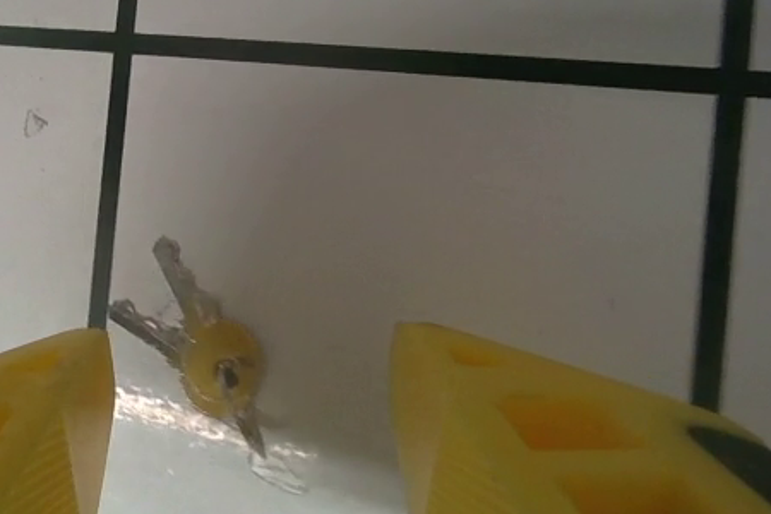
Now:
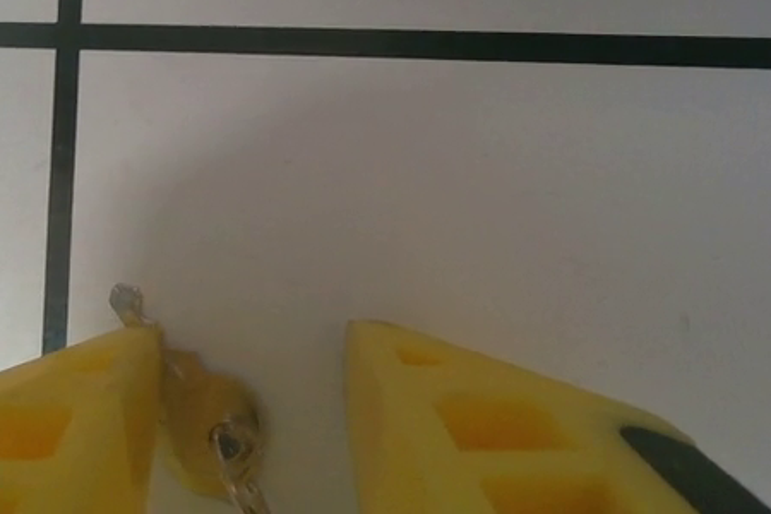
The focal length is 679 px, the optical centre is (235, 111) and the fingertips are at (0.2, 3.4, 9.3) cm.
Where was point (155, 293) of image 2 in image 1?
[186, 250]
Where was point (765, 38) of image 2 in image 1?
[690, 66]
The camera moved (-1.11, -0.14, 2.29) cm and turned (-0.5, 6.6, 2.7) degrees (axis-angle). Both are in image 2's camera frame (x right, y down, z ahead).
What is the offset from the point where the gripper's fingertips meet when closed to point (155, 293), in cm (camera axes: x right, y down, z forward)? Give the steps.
Match in image 1: (186, 250)
Lens distortion: small
With the camera's turn undone = (186, 250) rotated by (0.5, -6.6, -2.7) degrees = (113, 250)
Disparity in y = 250 - 293 = -43 px
Pixels from centre = 250 - 111 = 139 px
Depth = (focal length * move down - pixels from centre * move ahead) / disparity = (679 * (-0.14) - 139 * 2.29) / (-43) = (-95.06 - 318.31) / (-43) = -413.37 / (-43) = 9.6 cm
Right of the camera = (x - centre x) * depth / focal length = (155 - 235) * 9.6 / 679 = -1.1 cm
Down from the camera = (y - centre y) * depth / focal length = (293 - 111) * 9.6 / 679 = 2.6 cm
From the fingertips = (right, down, depth) - fingertips = (-1.1, 2.6, 9.6) - (0.2, 3.4, 9.3) = (-1.3, -0.8, 0.3) cm
Between the fingers? maybe
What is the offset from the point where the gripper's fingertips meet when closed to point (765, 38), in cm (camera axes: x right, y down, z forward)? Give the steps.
Match in image 1: (690, 66)
Lens distortion: small
With the camera's turn undone = (690, 66) rotated by (0.5, -6.6, -2.7) degrees = (582, 45)
Disparity in x = 582 - 765 = -183 px
Pixels from centre = 582 - 235 = 347 px
Depth = (focal length * move right - pixels from centre * move ahead) / disparity = (679 * (-1.11) - 347 * 2.29) / (-183) = (-753.69 - 794.63) / (-183) = -1548.32 / (-183) = 8.5 cm
Right of the camera = (x - centre x) * depth / focal length = (765 - 235) * 8.5 / 679 = 6.6 cm
Down from the camera = (y - centre y) * depth / focal length = (38 - 111) * 8.5 / 679 = -0.9 cm
From the fingertips = (right, down, depth) - fingertips = (6.6, -0.9, 8.5) - (0.2, 3.4, 9.3) = (6.4, -4.3, -0.8) cm
Between the fingers? no
